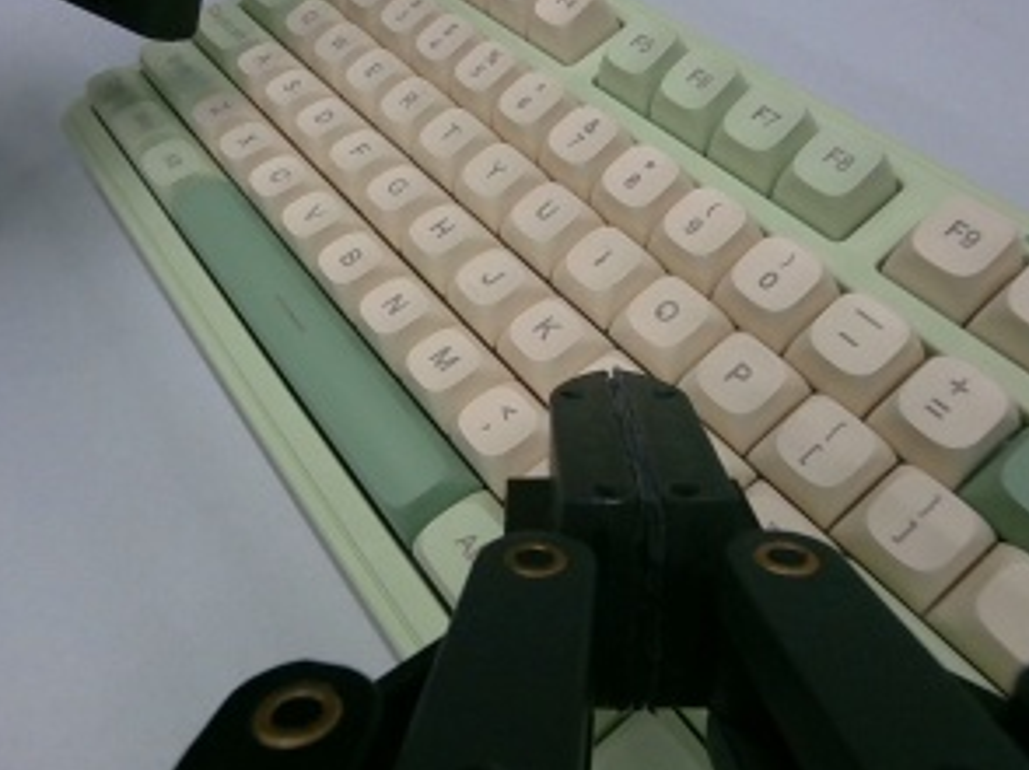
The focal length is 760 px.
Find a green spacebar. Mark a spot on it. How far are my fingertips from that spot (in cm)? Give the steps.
Where the fingertips would meet: at (604, 443), depth: about 11.2 cm
Green spacebar: at (414, 477), depth: about 14.1 cm
Ahead = object depth - fingertip depth = 14.1 - 11.2 = 2.9 cm
Right of the fingertips: about -3.3 cm
Down from the fingertips: about 0.9 cm
Total distance = sqrt(ahead^2 + right^2 + down^2) = sqrt(2.9^2 + (-3.3)^2 + 0.9^2) = 4.5 cm
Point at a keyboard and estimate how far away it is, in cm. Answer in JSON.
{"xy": [470, 194], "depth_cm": 17.7}
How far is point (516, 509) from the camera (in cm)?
8.6
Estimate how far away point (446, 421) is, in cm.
14.8
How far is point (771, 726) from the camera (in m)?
0.061
